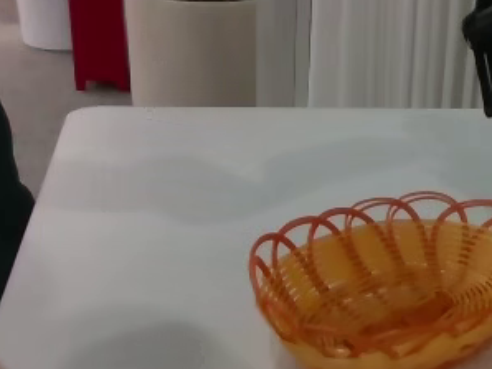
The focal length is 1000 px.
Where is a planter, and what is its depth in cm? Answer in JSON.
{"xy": [192, 50], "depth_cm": 231.5}
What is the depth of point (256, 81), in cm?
235.9
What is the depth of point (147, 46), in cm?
234.2
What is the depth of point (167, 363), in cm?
48.9
